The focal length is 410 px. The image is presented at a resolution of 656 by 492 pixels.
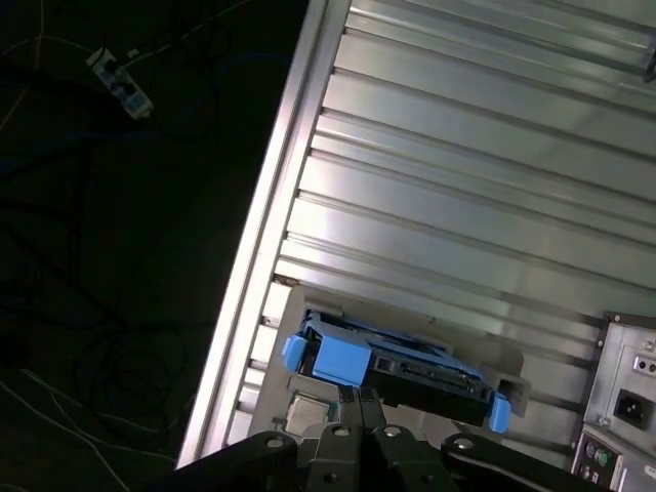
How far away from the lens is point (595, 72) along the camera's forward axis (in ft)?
1.23

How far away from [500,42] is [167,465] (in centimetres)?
132.1

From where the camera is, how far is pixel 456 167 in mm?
370

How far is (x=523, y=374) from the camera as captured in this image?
364 mm

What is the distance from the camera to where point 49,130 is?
1171mm

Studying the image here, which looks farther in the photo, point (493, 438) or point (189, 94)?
point (189, 94)

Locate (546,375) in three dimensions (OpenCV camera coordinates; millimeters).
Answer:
(198, 113, 364)

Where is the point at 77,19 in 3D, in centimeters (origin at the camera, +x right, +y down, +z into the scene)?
(-73.9, -68.2, 118.1)

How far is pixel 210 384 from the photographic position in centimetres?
36.0

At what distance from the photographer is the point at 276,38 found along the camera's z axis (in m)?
1.21

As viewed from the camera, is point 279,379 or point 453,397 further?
point 279,379

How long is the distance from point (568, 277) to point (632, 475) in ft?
0.52

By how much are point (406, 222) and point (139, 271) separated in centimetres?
102.2

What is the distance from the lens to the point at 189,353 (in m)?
1.18

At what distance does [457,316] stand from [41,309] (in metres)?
1.25

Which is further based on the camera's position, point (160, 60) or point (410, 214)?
point (160, 60)

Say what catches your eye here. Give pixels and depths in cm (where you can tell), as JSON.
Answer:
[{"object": "power socket", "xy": [625, 396], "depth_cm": 33.1}, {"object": "table", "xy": [461, 155], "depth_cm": 37.1}, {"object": "grey holder plate", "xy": [306, 306]}, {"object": "disk", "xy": [410, 374], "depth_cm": 21.1}]

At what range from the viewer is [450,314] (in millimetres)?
366
